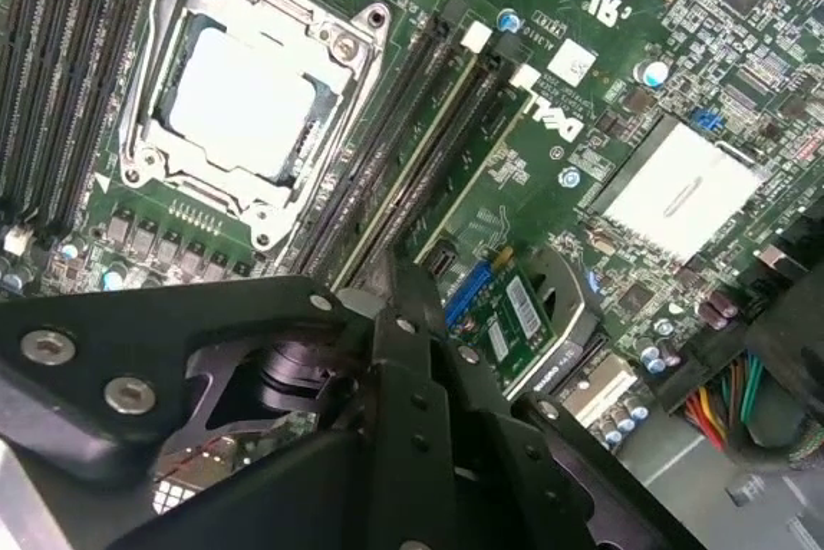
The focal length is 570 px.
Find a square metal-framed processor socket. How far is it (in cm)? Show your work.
Pixel: (254, 82)
Edge pixels: (134, 77), (347, 134)
Apparent size = sqrt((347 - 134)^2 + (134 - 77)^2) = 220 px
Actual size ≈ 7.8 cm
Distance = focal length * actual size / apparent size = 570 * 7.8 / 220 = 20.2 cm
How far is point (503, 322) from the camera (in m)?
0.21
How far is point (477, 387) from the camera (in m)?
0.12
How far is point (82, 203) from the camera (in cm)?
22.8
